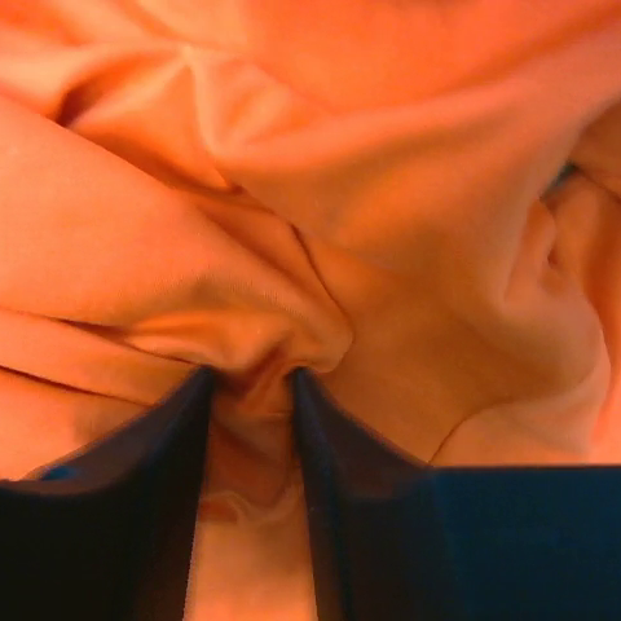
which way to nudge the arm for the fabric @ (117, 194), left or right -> left
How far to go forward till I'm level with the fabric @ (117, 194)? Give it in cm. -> 1.6
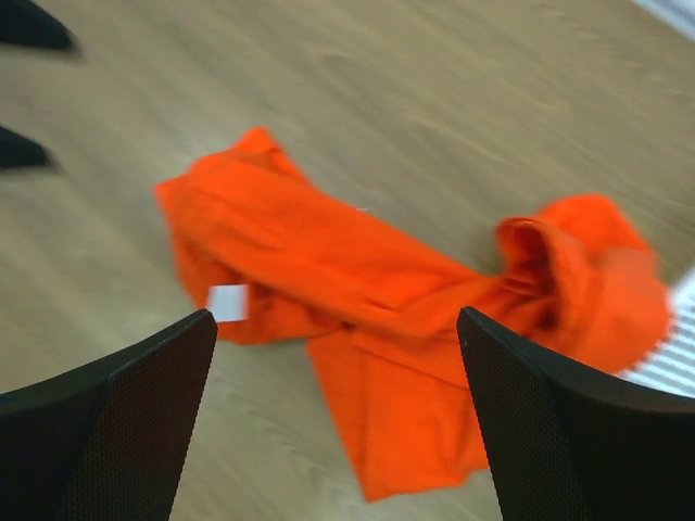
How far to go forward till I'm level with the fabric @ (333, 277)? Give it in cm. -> 11.4
